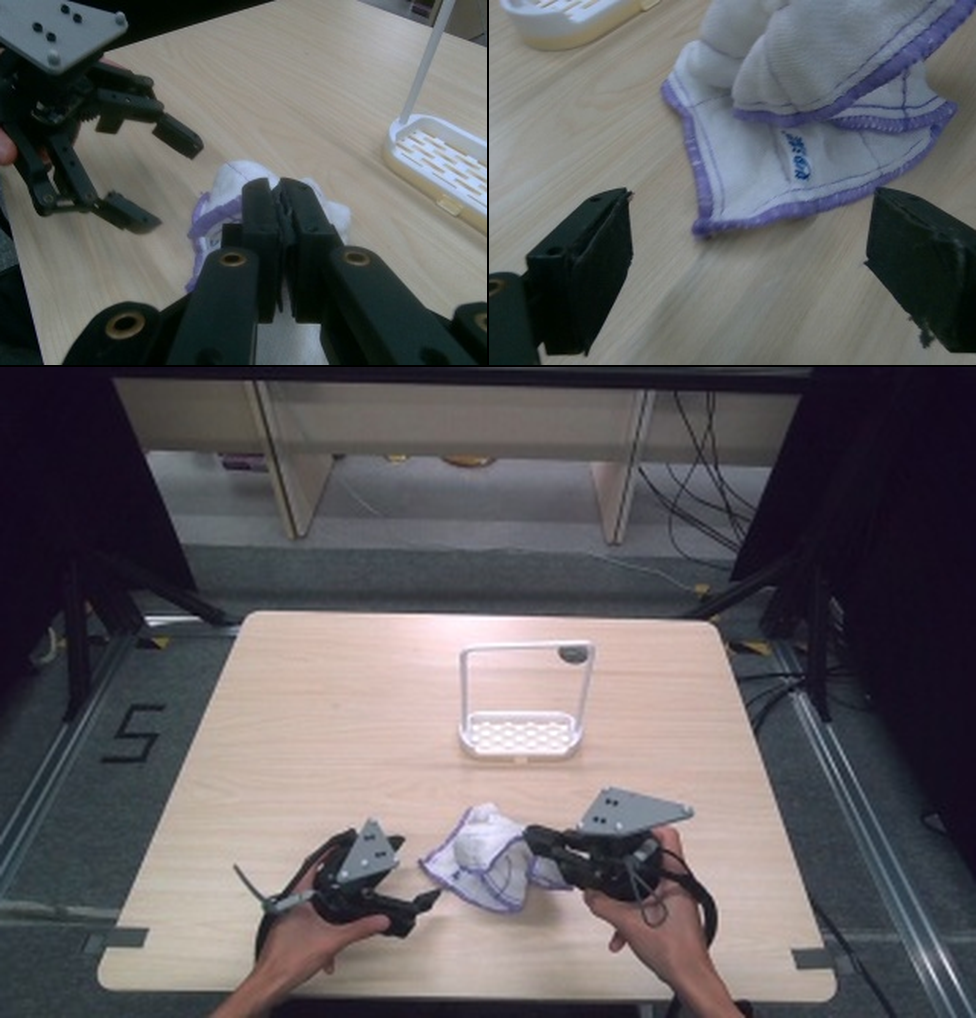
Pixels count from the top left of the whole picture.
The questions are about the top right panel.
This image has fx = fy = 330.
Input: is the cloth at x=783, y=163 behind point x=564, y=295 depth-wise
Options: Yes | No
Output: Yes
Input: Less than 8 centimetres between the lens and point x=596, y=153?
Options: Yes | No
Output: No
Input: Check which of point x=961, y=242 and point x=855, y=208 is farther from the camera.
Options: point x=855, y=208 | point x=961, y=242
Output: point x=855, y=208
